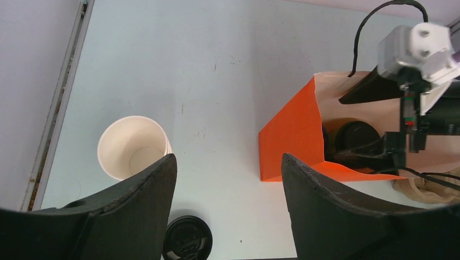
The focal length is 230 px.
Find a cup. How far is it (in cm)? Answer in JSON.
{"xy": [133, 145], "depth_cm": 37.6}
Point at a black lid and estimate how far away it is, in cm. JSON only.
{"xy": [187, 245], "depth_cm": 42.8}
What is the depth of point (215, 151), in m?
0.515
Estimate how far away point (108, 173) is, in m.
0.284
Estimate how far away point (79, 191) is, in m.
0.445
